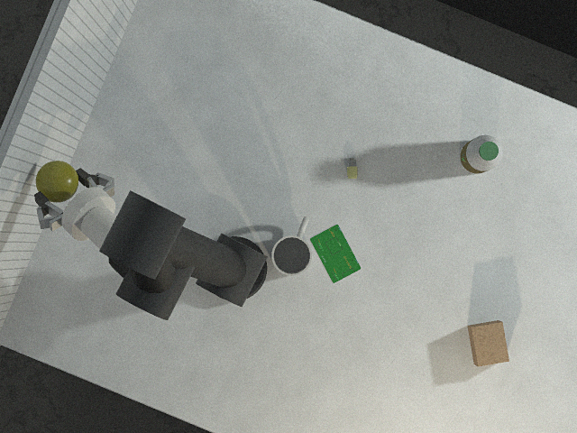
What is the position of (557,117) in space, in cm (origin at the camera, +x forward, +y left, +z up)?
(283.2, -45.5, 16.7)

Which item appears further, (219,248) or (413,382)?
(413,382)

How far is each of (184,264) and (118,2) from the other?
0.530m

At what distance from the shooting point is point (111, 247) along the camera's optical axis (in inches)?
85.35

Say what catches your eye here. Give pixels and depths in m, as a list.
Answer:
- bottle (480, 154): 2.648 m
- card (335, 253): 2.826 m

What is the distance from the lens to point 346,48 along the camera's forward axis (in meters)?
2.833

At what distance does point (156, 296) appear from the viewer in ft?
7.645

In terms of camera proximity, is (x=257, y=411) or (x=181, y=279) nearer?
(x=181, y=279)

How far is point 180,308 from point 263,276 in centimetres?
15.5

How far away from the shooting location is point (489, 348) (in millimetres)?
2765

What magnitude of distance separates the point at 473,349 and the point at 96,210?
28.68 inches

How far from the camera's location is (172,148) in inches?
111.42

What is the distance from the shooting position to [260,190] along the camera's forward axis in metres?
2.829

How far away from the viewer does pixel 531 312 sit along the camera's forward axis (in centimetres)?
282.6

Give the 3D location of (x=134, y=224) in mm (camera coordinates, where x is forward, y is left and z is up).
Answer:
(2162, 199, -10)

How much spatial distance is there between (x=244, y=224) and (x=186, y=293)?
0.503ft

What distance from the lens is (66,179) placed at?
2456mm
